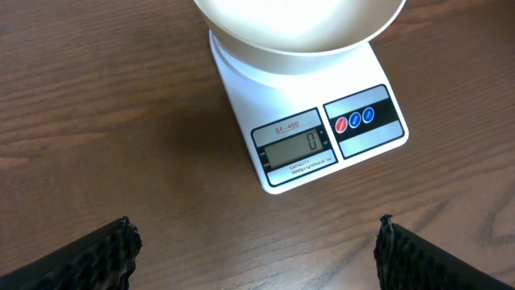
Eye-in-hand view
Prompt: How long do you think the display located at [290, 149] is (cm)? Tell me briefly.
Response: Somewhere around 5.0 cm.

